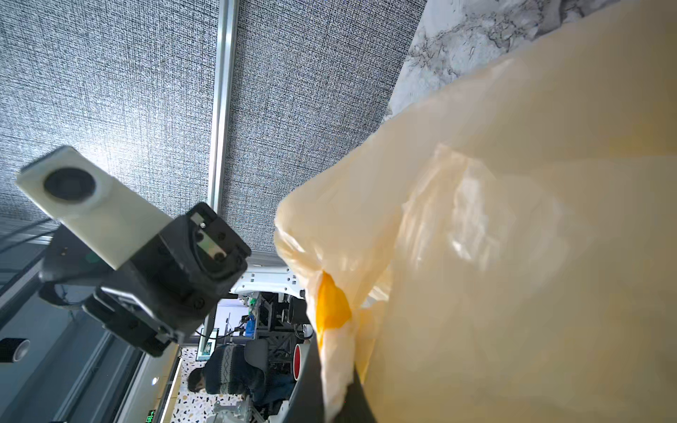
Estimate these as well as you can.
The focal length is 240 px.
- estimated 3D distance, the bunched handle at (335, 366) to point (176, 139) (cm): 69
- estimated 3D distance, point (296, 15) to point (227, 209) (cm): 52
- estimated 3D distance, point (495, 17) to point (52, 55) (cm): 82
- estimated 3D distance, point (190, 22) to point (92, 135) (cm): 35
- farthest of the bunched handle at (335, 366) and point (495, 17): point (495, 17)
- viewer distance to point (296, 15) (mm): 531
